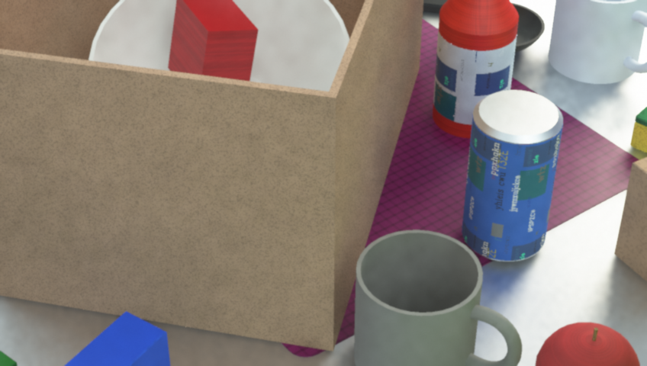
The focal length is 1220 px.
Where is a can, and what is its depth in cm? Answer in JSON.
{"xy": [510, 174], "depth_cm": 89.1}
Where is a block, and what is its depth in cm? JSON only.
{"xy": [212, 40], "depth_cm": 89.9}
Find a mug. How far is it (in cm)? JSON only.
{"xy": [423, 287], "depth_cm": 88.2}
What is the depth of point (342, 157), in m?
0.792
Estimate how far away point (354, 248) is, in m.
0.906
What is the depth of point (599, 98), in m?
1.126
